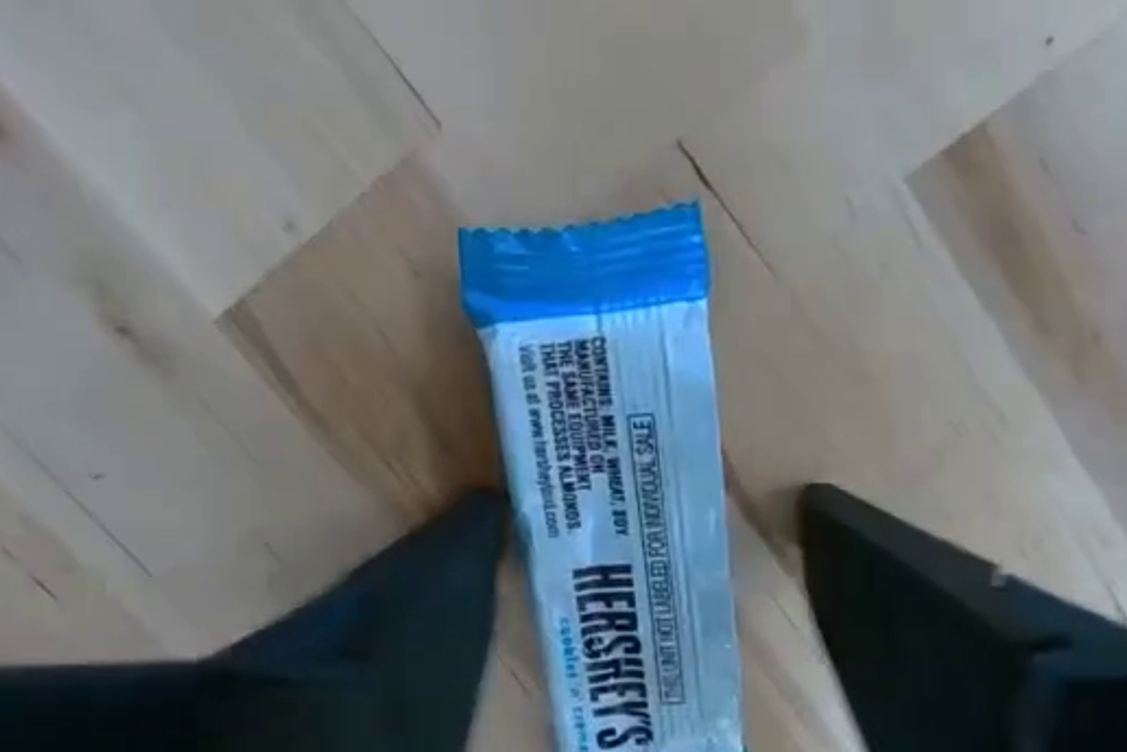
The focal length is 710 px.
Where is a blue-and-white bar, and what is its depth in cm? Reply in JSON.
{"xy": [612, 558], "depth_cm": 9.3}
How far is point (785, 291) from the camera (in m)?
0.094
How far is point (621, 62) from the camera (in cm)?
8.7
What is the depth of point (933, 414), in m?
0.099
